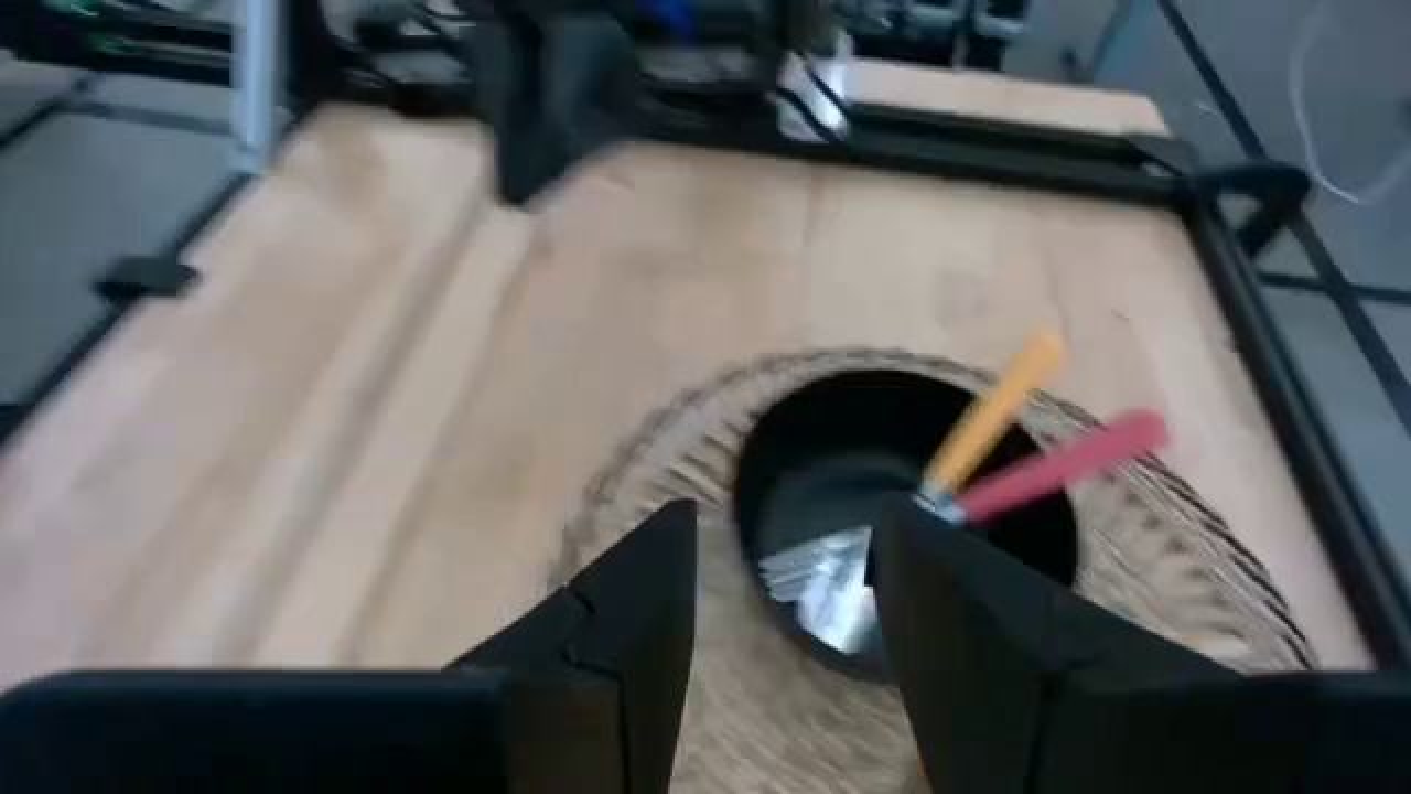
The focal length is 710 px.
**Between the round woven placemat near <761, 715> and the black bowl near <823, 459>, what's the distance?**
Between the round woven placemat near <761, 715> and the black bowl near <823, 459>, the distance is 5.4 inches.

